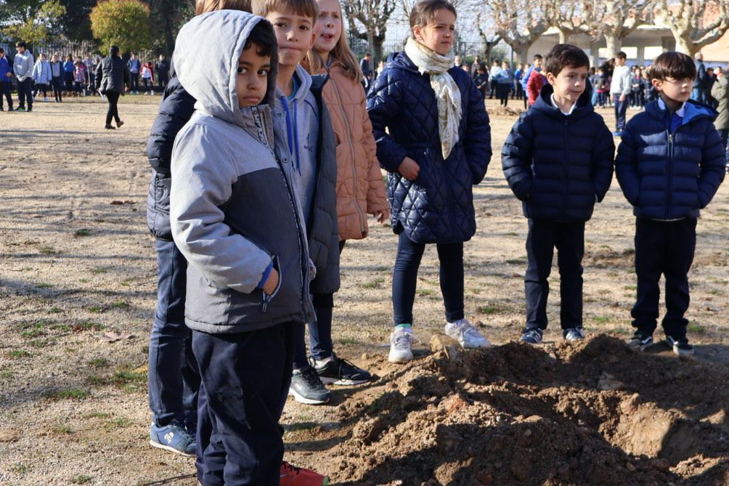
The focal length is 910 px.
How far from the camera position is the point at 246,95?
286 cm

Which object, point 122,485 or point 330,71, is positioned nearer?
point 122,485

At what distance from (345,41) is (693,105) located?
2238 millimetres

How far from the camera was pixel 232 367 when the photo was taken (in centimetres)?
287

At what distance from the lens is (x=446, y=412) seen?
156 inches

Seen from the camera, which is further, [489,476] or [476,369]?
[476,369]

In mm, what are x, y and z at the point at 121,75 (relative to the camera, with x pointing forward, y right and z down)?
(22008, -5714, -3975)

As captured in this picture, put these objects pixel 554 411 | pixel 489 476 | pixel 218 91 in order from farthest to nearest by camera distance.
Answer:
pixel 554 411, pixel 489 476, pixel 218 91

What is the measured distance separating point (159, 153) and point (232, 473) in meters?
1.27

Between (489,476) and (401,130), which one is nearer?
(489,476)

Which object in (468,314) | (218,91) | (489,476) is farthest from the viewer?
(468,314)

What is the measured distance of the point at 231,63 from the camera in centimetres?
276

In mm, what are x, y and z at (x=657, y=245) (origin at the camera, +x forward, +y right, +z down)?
(5482, 1796, 16)

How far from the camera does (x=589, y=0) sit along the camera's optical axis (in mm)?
31721

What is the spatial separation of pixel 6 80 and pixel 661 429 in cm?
2852

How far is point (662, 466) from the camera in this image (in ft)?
12.0

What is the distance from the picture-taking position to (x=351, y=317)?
6334mm

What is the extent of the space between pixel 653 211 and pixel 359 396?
2113mm

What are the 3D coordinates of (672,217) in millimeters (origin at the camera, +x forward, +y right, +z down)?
(5329, 1841, -149)

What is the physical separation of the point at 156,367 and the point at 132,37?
4423cm

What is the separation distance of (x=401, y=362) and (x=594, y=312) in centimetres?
191

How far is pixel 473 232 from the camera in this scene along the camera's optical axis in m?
5.20

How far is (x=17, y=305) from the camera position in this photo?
6.55 meters
